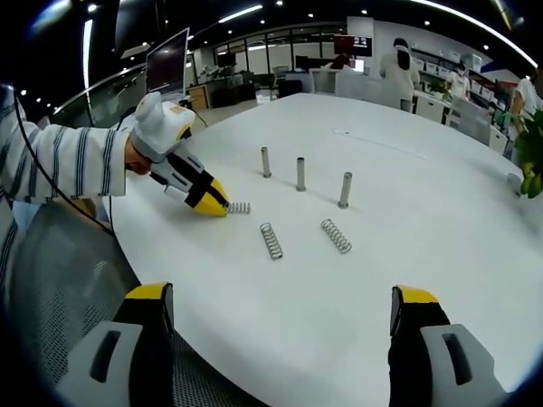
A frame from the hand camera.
The nearer to the camera, of the point at (376,354) and the springs seen at (271,240), is the point at (376,354).
Of the point at (144,127) and the point at (245,52), the one nearer the lens is the point at (144,127).
The point at (280,79) appears at a camera distance of 432.0 cm.
The point at (392,190) appears at a camera distance of 29.9 cm.
Seen from the camera, the point at (218,228) lies at a depth of 27.2 cm.
